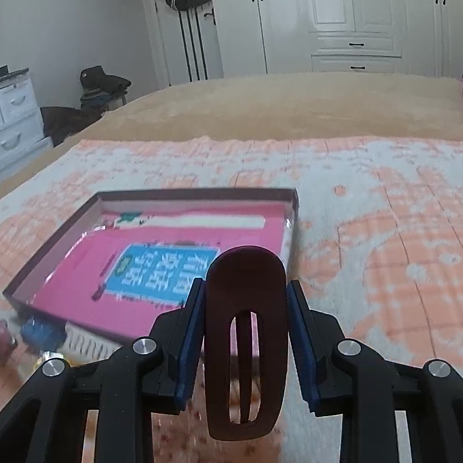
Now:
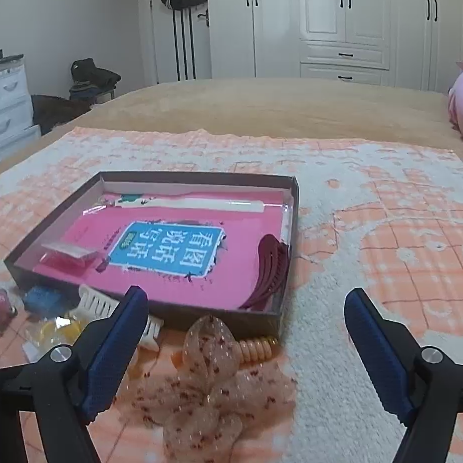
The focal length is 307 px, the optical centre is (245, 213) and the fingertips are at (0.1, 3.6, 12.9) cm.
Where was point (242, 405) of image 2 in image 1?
[220, 453]
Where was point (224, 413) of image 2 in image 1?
[203, 460]
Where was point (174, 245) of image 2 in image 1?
[168, 270]
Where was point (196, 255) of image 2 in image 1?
[190, 280]
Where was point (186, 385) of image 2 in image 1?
[168, 428]
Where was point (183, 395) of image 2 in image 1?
[164, 438]
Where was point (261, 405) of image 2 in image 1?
[241, 452]
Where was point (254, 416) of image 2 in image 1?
out of view
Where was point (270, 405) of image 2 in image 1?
[250, 453]
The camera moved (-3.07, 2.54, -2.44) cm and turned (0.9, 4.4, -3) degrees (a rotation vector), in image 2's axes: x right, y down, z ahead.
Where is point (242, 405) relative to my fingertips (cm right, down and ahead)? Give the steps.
Same point in image 1: (220, 453)
Lens distortion: too large to triangulate
Depth by eye ≈ 15.8 cm
Right of the camera ≈ -0.2 cm
Down from the camera ≈ 11.5 cm
Offset = (right, down, depth) − fingertips = (-0.2, 11.5, 15.8) − (0.1, 3.6, 12.9) = (-0.3, 7.9, 2.9) cm
If I closed now, would that point be between the fingertips? no
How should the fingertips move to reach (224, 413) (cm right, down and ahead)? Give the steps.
Same point in image 1: (203, 460)
Lens distortion: too large to triangulate
Depth by eye ≈ 15.2 cm
Right of the camera ≈ -1.3 cm
Down from the camera ≈ 11.7 cm
Offset = (right, down, depth) − fingertips = (-1.3, 11.7, 15.2) − (0.1, 3.6, 12.9) = (-1.4, 8.1, 2.3) cm
If I closed now, would that point be between the fingertips? no
